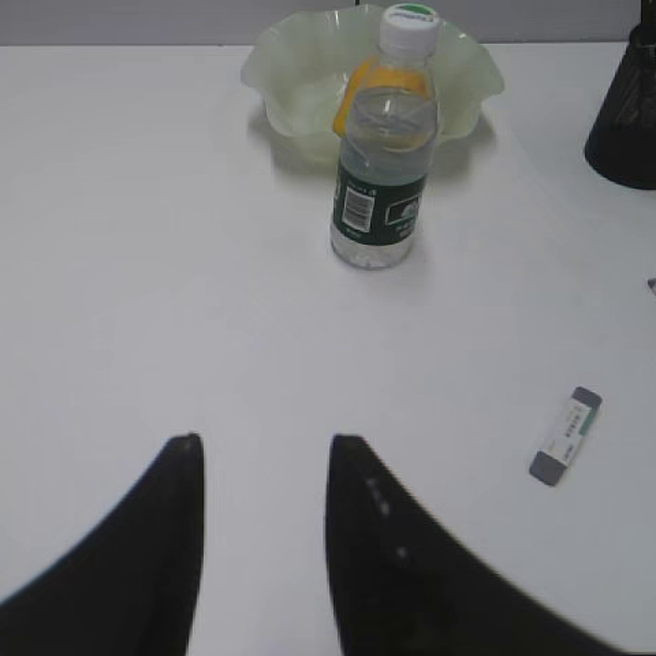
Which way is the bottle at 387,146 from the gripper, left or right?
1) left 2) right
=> 2) right
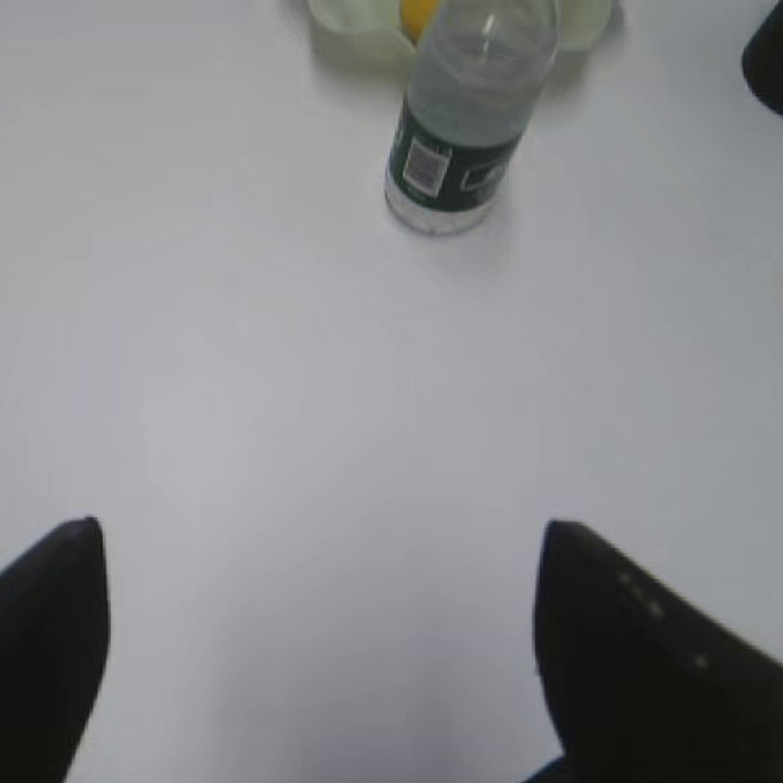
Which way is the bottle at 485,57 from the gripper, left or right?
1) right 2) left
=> 1) right
